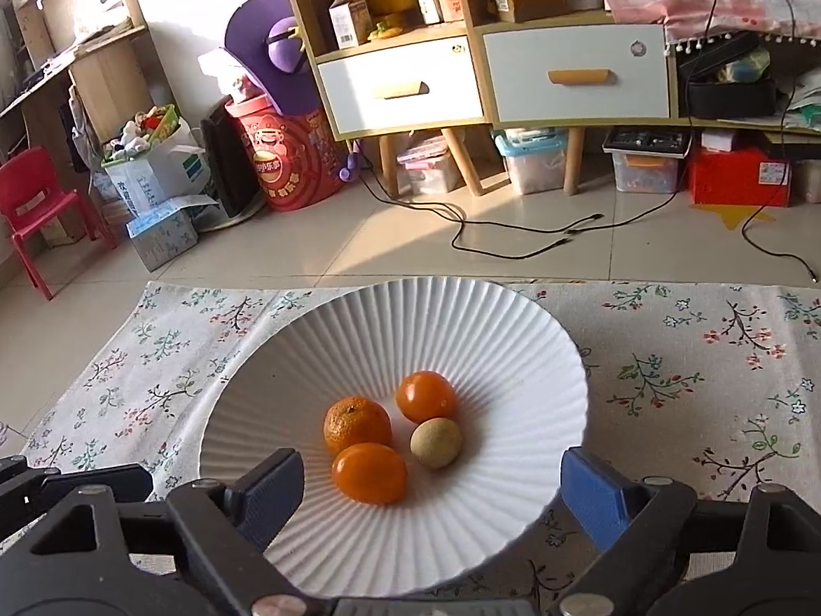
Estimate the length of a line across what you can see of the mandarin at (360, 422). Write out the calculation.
Real size ≈ 3.6 cm
Edges: (323, 429), (389, 417)
Size in the image = √((389 - 323)² + (429 - 417)²) = 67 px
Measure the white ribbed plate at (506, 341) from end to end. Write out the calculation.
Real size ≈ 17.1 cm
Edges: (294, 519), (546, 312)
Size in the image = √((546 - 294)² + (519 - 312)²) = 326 px
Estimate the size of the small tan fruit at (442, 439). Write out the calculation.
Real size ≈ 2.7 cm
Edges: (414, 457), (460, 429)
Size in the image = √((460 - 414)² + (457 - 429)²) = 54 px
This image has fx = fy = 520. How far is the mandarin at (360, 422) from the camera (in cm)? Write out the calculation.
Distance from the camera = focal length · real size / size in the image = 520 · 3.6 / 67 = 27.9 cm
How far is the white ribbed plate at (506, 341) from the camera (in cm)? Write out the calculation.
Distance from the camera = focal length · real size / size in the image = 520 · 17.1 / 326 = 27.3 cm
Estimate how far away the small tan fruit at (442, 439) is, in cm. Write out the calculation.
Distance from the camera = focal length · real size / size in the image = 520 · 2.7 / 54 = 26.0 cm
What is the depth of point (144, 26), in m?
1.327
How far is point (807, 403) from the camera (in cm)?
22.9
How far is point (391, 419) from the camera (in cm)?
29.6
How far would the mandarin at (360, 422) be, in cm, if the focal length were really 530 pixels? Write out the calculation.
Distance from the camera = focal length · real size / size in the image = 530 · 3.6 / 67 = 28.5 cm
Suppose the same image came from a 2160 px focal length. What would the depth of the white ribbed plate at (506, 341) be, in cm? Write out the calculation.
Distance from the camera = focal length · real size / size in the image = 2160 · 17.1 / 326 = 113.3 cm
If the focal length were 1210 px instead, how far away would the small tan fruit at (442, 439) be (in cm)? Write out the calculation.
Distance from the camera = focal length · real size / size in the image = 1210 · 2.7 / 54 = 60.5 cm
